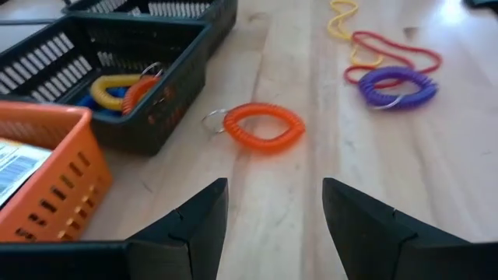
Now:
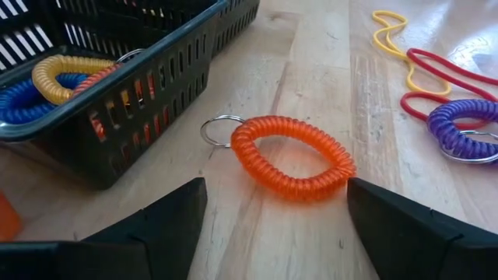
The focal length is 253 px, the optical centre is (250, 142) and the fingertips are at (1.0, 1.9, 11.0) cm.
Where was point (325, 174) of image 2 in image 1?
[287, 133]
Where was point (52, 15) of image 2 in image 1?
[89, 48]
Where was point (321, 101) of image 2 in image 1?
[287, 82]
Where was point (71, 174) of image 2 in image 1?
[134, 148]
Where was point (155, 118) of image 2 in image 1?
[176, 108]
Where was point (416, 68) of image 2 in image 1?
[358, 47]
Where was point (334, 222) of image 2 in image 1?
[294, 158]
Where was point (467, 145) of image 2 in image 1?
[378, 98]
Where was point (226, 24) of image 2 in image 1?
[213, 35]
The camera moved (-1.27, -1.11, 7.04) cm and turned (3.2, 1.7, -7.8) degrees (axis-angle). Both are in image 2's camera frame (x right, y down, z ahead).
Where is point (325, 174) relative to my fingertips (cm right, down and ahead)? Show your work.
Same point in image 1: (287, 133)
Lens distortion: small
With the camera's turn undone = (287, 133) rotated by (-3.2, -1.7, 7.8) degrees = (279, 152)
Disparity in x = 279 - 325 = -46 px
Pixels from centre = 279 - 250 = 29 px
Depth = (focal length * move right - pixels from centre * move ahead) / disparity = (253 * (-1.27) - 29 * 7.04) / (-46) = (-321.31 - 204.16) / (-46) = -525.47 / (-46) = 11.4 cm
Right of the camera = (x - centre x) * depth / focal length = (325 - 250) * 11.4 / 253 = 3.4 cm
Down from the camera = (y - centre y) * depth / focal length = (174 - 142) * 11.4 / 253 = 1.4 cm
Offset = (right, down, depth) - fingertips = (3.4, 1.4, 11.4) - (1.0, 1.9, 11.0) = (2.4, -0.5, 0.4) cm
Between the fingers? maybe
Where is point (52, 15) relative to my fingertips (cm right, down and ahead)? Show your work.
Same point in image 1: (89, 48)
Lens distortion: small
With the camera's turn undone = (89, 48) rotated by (-3.2, -1.7, 7.8) degrees = (95, 41)
Disparity in x = 95 - 52 = 43 px
Pixels from centre = 95 - 250 = -155 px
Depth = (focal length * move right - pixels from centre * move ahead) / disparity = (253 * (-1.27) - (-155) * 7.04) / 43 = (-321.31 - (-1091.2)) / 43 = 769.89 / 43 = 17.9 cm
Right of the camera ~ -14.2 cm
Down from the camera ~ -9.1 cm
Offset = (right, down, depth) - fingertips = (-14.2, -9.1, 17.9) - (1.0, 1.9, 11.0) = (-15.2, -11.0, 6.9) cm
Between the fingers? no
